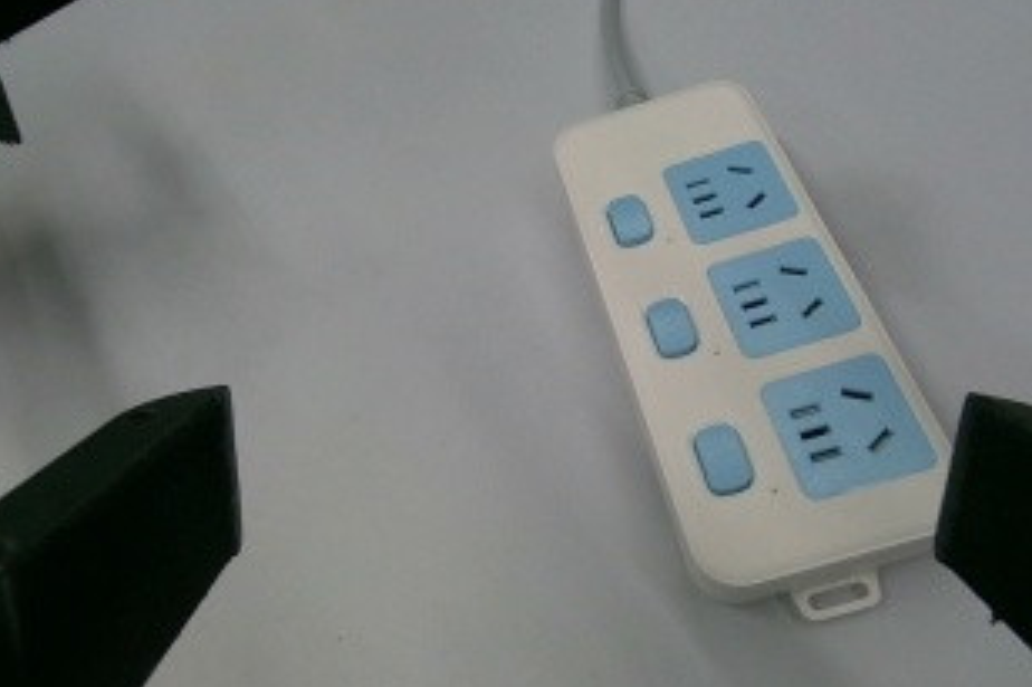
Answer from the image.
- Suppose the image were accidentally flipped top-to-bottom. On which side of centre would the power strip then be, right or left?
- right
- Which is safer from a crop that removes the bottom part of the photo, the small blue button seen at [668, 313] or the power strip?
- the small blue button
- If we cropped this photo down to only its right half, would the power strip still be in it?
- yes
